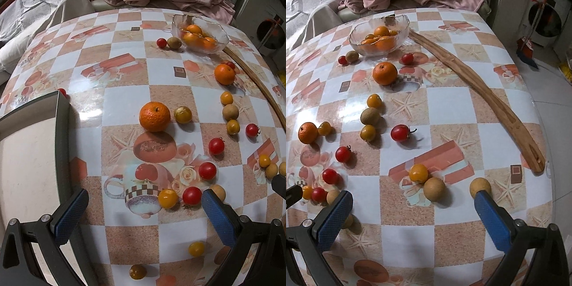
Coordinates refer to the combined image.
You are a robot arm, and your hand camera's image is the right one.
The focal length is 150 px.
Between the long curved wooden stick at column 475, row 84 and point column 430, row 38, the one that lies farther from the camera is point column 430, row 38.
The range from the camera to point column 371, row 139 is 17.4 cm.
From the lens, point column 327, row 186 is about 16.2 cm away.
